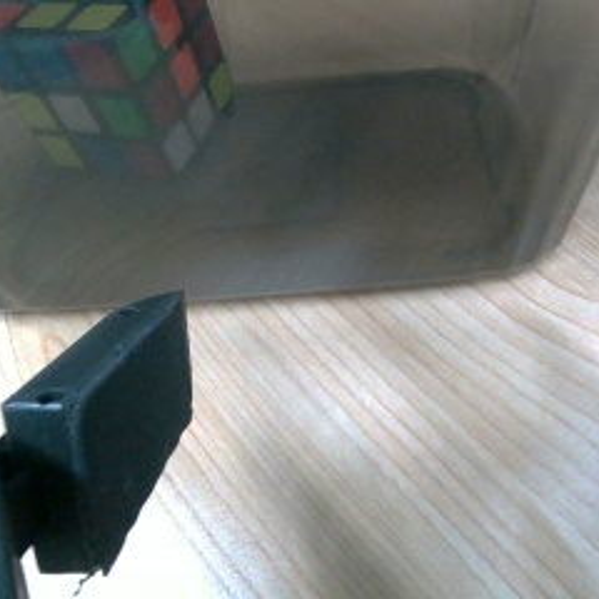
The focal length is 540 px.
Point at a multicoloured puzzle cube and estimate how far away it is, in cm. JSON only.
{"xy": [108, 68], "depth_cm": 9.8}
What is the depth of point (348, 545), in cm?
12.1
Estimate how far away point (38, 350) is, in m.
0.162
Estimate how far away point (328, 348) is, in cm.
15.4
